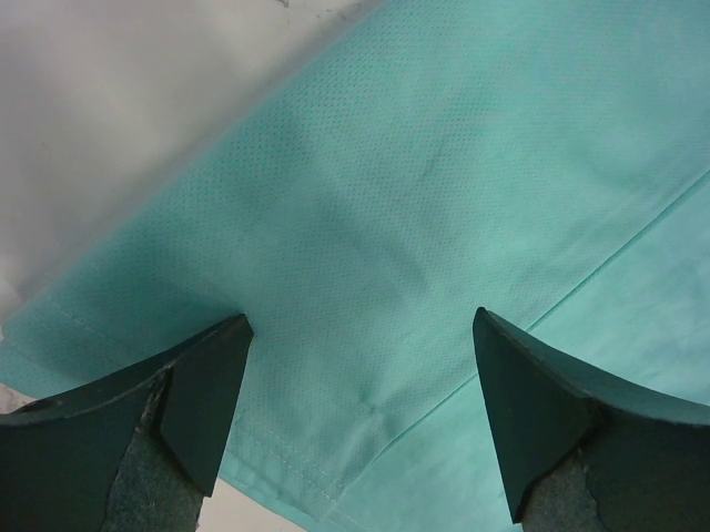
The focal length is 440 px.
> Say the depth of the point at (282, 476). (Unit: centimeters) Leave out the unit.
18.7
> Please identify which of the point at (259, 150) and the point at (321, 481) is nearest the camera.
point at (259, 150)
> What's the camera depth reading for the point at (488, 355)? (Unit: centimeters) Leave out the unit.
13.2
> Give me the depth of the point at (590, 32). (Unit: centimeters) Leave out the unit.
14.8
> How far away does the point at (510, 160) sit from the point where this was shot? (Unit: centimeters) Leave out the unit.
15.9
